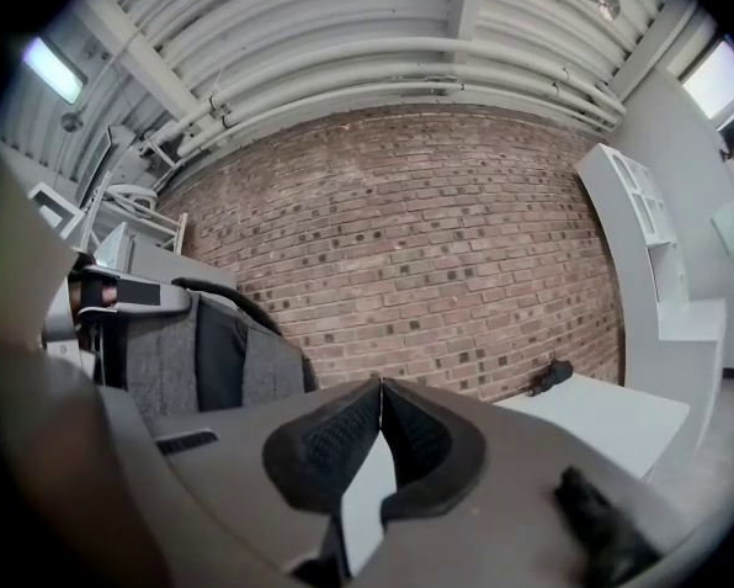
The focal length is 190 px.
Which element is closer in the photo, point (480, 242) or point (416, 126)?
point (480, 242)

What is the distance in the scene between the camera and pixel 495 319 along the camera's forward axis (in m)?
0.700

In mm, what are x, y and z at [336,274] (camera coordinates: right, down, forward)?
(-133, -86, 811)

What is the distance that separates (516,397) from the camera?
23.85 inches

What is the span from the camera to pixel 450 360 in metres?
0.709

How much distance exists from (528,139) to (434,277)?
1.269m

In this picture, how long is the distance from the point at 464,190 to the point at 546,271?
0.581m

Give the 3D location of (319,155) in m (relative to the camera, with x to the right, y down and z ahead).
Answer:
(-0.285, -0.789, 0.913)

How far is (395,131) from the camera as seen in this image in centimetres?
87.5

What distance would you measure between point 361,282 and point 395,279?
0.484 feet

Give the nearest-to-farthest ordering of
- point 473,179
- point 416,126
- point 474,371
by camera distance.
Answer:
point 474,371, point 473,179, point 416,126

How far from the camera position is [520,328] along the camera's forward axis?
2.225ft

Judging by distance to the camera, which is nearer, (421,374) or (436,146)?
(421,374)

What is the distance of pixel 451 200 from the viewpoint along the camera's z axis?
2.571ft

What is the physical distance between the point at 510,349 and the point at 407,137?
1.237m

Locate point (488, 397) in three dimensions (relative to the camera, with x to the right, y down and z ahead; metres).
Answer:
(0.525, 0.462, 0.664)

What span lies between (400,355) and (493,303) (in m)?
0.462

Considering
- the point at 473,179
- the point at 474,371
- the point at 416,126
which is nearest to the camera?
the point at 474,371

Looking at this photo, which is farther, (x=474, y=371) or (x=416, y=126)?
(x=416, y=126)

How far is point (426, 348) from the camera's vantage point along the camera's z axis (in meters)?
0.728

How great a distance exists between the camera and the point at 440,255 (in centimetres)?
76.2

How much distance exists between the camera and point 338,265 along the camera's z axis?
815mm

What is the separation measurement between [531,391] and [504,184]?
1026 millimetres
